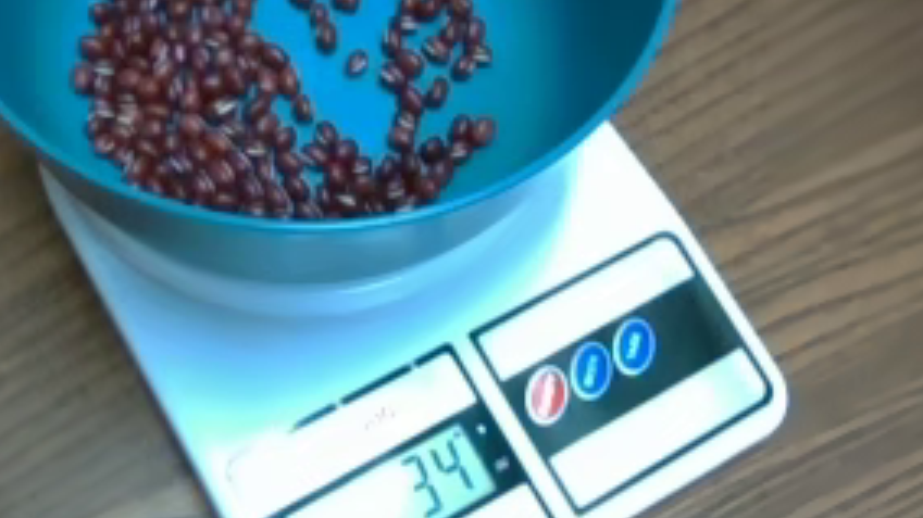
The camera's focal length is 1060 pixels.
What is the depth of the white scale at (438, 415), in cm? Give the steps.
True size ~ 15.1 cm
Edge pixels: (179, 442), (654, 182)
Apparent size = sqrt((654 - 179)**2 + (442 - 182)**2) = 542 px
Depth = focal length * true size / apparent size = 1060 * 15.1 / 542 = 29.5 cm
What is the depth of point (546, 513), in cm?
27.2
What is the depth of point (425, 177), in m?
0.276
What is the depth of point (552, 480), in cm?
27.4
